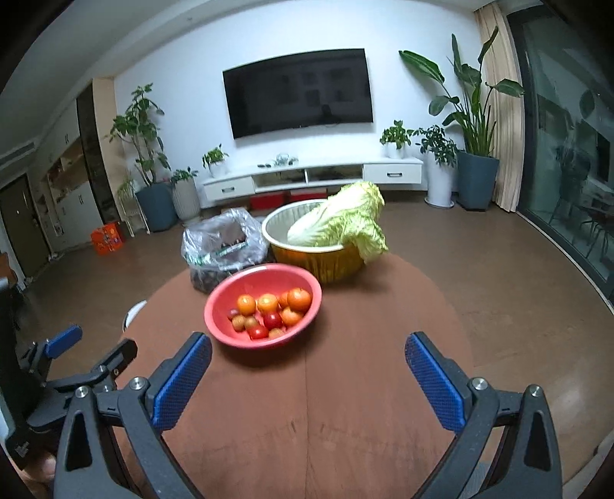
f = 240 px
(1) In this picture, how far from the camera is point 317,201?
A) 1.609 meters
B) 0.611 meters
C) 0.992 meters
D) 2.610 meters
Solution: B) 0.611 meters
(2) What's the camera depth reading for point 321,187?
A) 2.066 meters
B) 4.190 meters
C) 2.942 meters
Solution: A) 2.066 meters
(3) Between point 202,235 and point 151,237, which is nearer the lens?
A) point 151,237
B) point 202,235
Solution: B) point 202,235
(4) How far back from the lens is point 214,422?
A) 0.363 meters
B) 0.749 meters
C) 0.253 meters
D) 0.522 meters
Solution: C) 0.253 meters
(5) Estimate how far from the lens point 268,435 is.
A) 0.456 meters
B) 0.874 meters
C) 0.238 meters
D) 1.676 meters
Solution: C) 0.238 meters
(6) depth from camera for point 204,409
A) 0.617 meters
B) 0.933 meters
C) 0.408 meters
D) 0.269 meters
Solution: D) 0.269 meters
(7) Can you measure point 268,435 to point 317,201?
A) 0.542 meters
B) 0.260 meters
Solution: A) 0.542 meters
